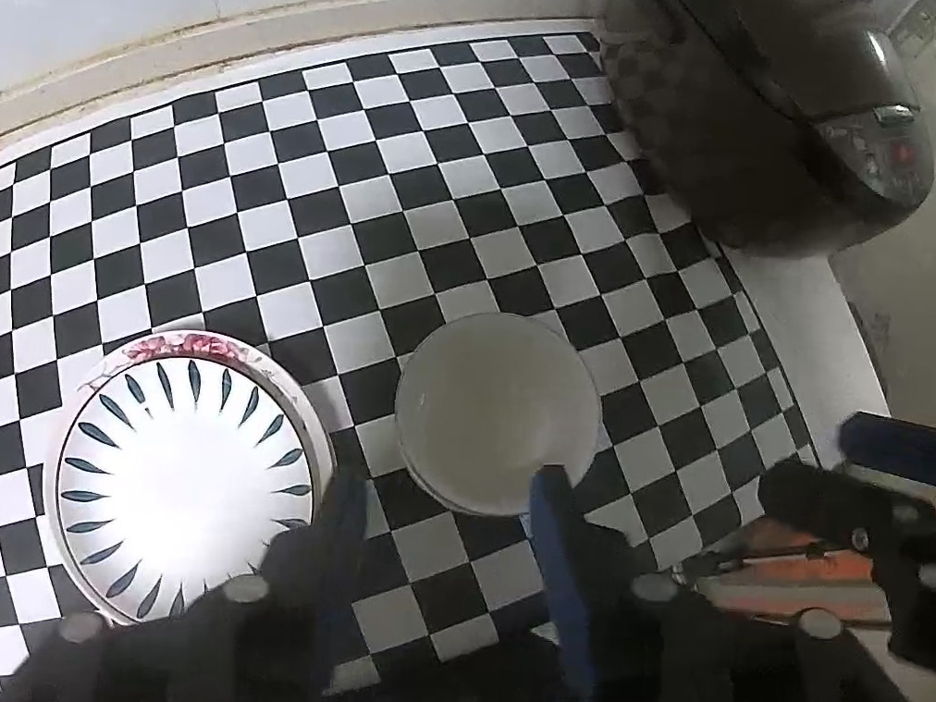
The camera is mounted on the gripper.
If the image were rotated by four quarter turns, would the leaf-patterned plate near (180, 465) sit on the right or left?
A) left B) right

A)

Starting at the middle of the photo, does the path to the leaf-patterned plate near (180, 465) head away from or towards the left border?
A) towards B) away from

A)

